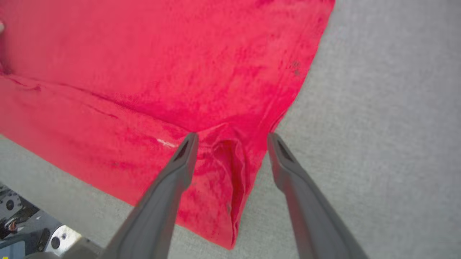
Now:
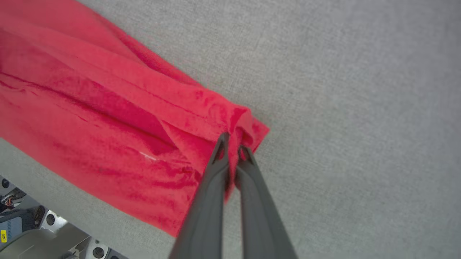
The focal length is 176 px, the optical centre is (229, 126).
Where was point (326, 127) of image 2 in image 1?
[349, 101]
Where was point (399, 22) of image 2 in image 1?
out of view
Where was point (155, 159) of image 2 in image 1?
[173, 146]
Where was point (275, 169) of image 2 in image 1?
[301, 150]
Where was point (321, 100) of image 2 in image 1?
[340, 75]
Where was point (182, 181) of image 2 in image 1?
[203, 167]
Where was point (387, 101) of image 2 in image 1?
[406, 71]
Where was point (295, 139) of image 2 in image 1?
[318, 115]
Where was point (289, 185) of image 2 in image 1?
[318, 166]
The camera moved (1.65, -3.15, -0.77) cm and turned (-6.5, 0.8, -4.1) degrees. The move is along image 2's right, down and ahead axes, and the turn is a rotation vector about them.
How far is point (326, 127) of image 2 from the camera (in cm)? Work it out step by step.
Match in image 1: (349, 101)
Lens distortion: small
Corrected for the turn = (349, 101) rotated by (6.5, -0.8, 4.1) degrees = (350, 89)
Parallax in y = 89 - 127 = -38 px
Pixels from centre = 89 - 126 = -37 px
Depth = (focal length * move down - pixels from centre * move ahead) / parallax = (176 * (-3.15) - (-37) * (-0.77)) / (-38) = (-554.4 - 28.49) / (-38) = -582.89 / (-38) = 15.3 cm
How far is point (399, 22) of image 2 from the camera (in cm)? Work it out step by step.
Match in image 1: out of view, so can't triangulate
Depth: about 15.8 cm
